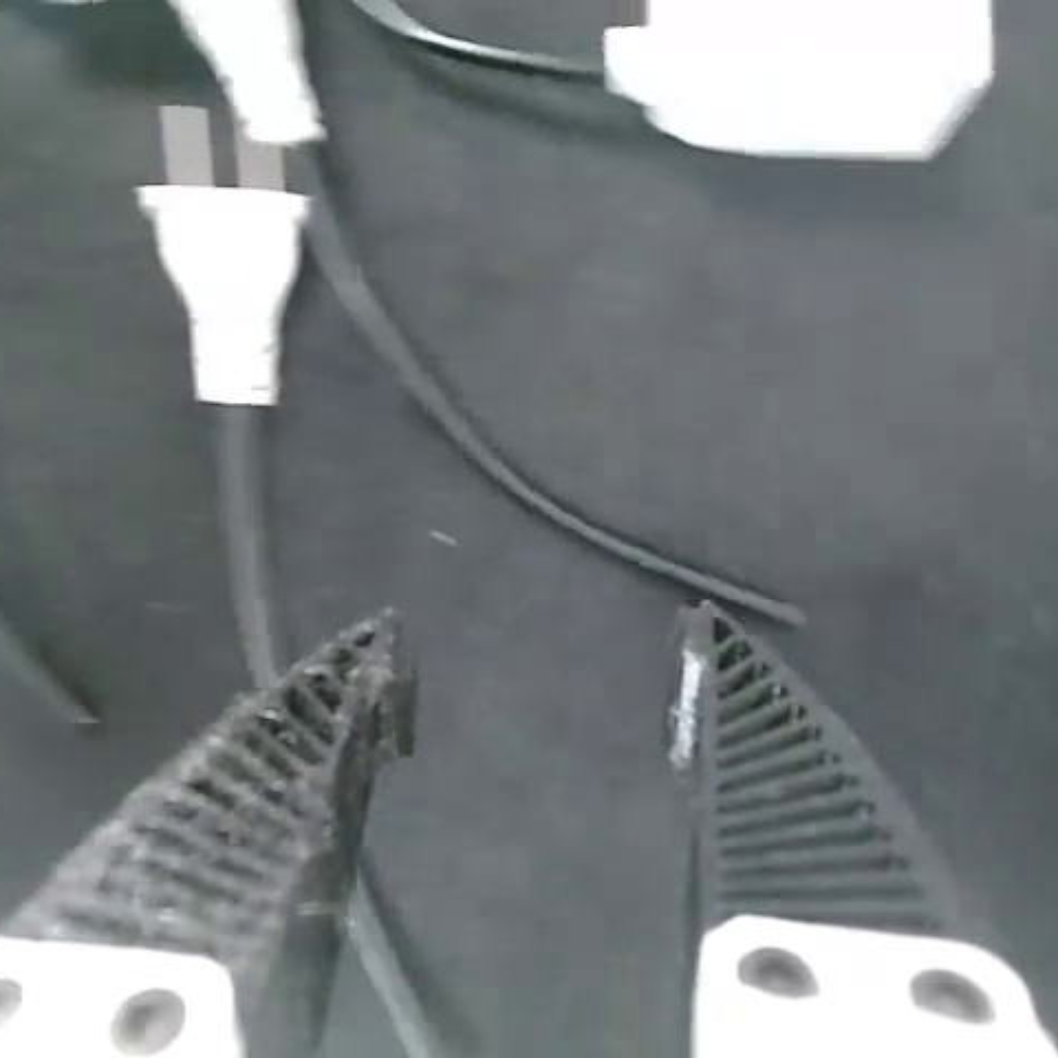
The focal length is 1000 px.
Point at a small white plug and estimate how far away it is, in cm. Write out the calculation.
Location: (225, 241)
Edges: (214, 401), (224, 188)
Size in the image = √((224 − 214)² + (401 − 188)²) = 213 px
Real size ≈ 3.9 cm
Depth = focal length × real size / size in the image = 1000 × 3.9 / 213 = 18.3 cm
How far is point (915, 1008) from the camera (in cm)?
7.3
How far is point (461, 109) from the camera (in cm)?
19.1
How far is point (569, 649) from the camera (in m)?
0.186
